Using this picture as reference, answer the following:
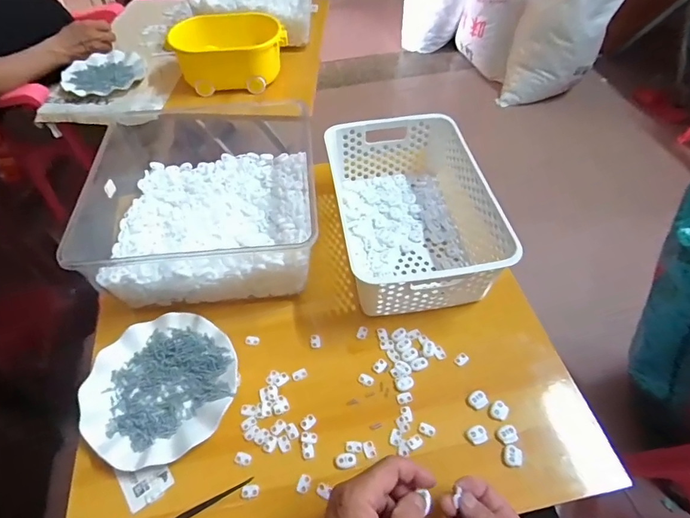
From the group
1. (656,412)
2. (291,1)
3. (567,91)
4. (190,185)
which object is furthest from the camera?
(567,91)

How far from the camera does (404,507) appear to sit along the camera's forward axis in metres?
0.34

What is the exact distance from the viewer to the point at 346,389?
522 millimetres

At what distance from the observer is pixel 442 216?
67.7 centimetres

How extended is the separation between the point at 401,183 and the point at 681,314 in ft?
1.64

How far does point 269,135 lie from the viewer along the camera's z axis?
4.531 feet

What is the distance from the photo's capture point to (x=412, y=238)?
65.9 cm

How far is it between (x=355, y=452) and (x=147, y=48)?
1.06 metres

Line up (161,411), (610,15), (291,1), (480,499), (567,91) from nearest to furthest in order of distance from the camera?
(480,499), (161,411), (291,1), (610,15), (567,91)

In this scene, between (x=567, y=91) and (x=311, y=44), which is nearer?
(x=311, y=44)

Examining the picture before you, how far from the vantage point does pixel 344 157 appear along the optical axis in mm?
697

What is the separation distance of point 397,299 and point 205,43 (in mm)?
737

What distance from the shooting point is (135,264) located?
52.6 centimetres

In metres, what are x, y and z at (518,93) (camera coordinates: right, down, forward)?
(0.687, -0.658, 1.692)

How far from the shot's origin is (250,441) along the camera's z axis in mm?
483

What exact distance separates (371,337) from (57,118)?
837 millimetres

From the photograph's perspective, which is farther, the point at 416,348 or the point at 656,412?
the point at 656,412

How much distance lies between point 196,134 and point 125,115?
21.8 centimetres

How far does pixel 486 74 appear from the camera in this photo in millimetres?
1847

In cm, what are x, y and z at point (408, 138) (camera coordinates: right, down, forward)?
(10.3, -19.8, 69.4)

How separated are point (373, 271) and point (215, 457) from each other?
31.7cm

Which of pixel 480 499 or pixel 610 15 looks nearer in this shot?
pixel 480 499

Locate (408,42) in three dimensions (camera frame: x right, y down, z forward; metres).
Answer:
(0.302, -1.035, 2.020)
